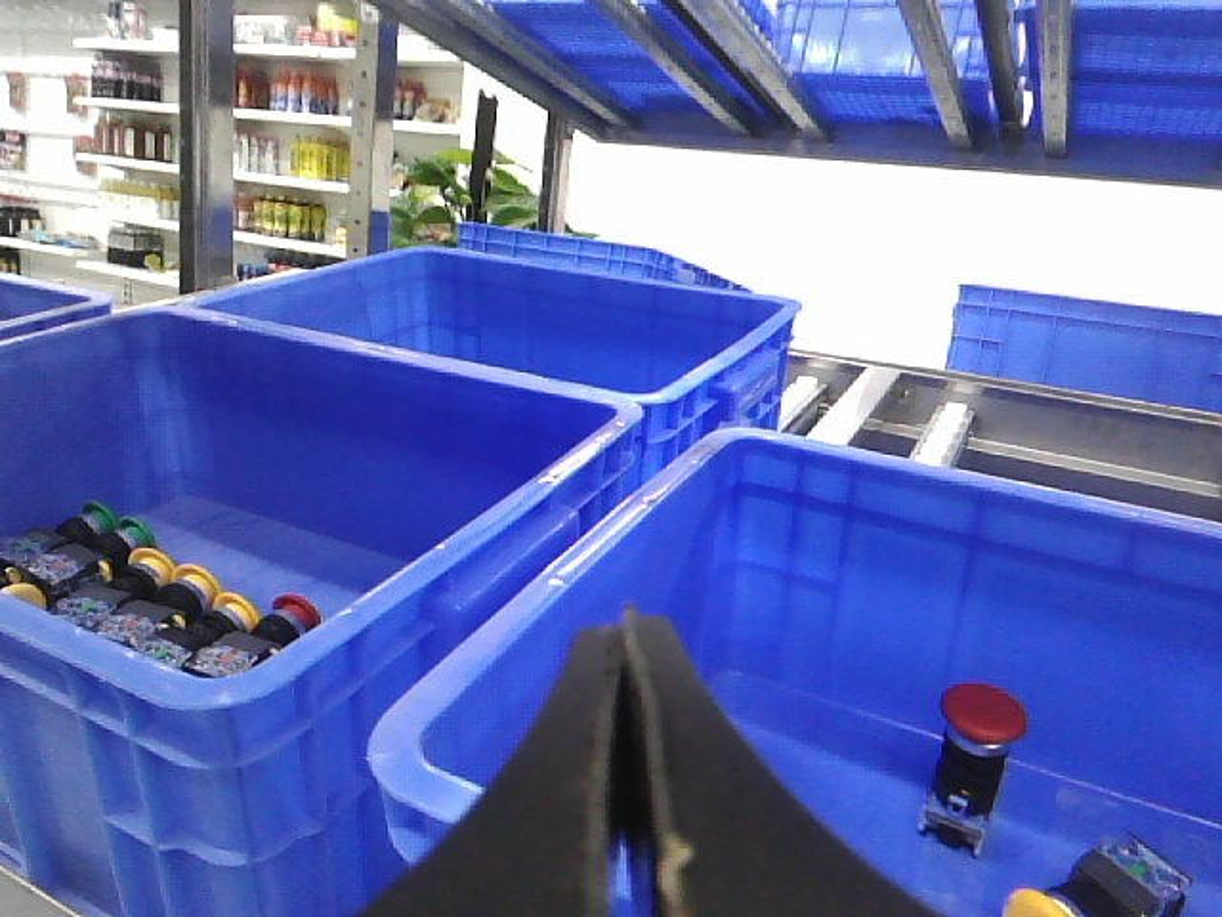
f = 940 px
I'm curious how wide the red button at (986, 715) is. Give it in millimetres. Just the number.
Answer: 38
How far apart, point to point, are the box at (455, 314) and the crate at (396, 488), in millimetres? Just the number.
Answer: 370
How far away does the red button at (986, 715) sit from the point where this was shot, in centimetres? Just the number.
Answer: 44
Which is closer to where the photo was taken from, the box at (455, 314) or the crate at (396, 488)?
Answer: crate
